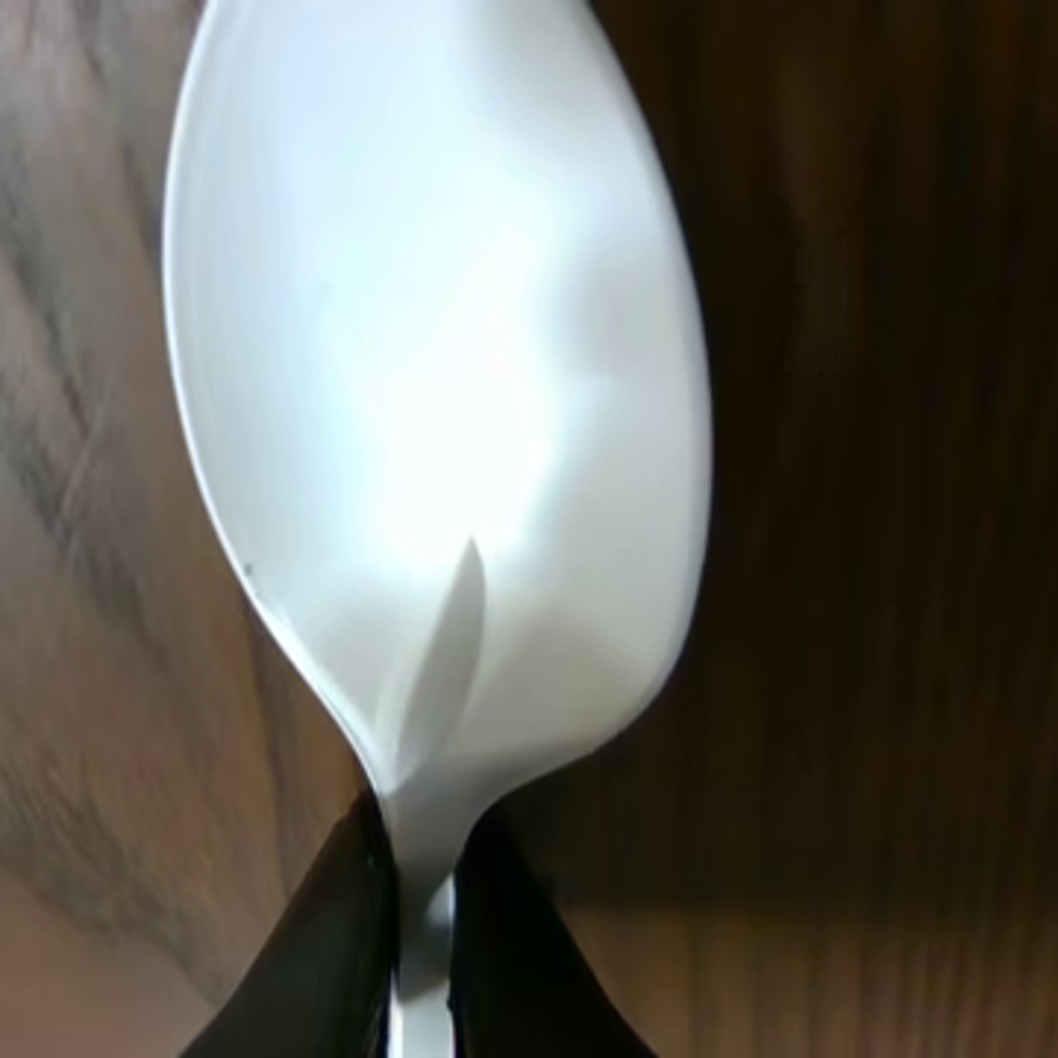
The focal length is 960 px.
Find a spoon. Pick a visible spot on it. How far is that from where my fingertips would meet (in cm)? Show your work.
Where the fingertips would meet: pixel (402, 869), depth ≈ 9.5 cm
Spoon: pixel (436, 310), depth ≈ 6.6 cm
Forward = object depth − fingertip depth = 6.6 − 9.5 = -2.9 cm
Right of the fingertips ≈ 0.3 cm
Down from the fingertips ≈ -4.9 cm
Straight-line distance = √(forward² + right² + down²) = √((-2.9)² + 0.3² + (-4.9)²) = 5.7 cm
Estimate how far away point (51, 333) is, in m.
0.07
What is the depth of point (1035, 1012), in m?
0.10
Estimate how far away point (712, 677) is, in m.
0.08
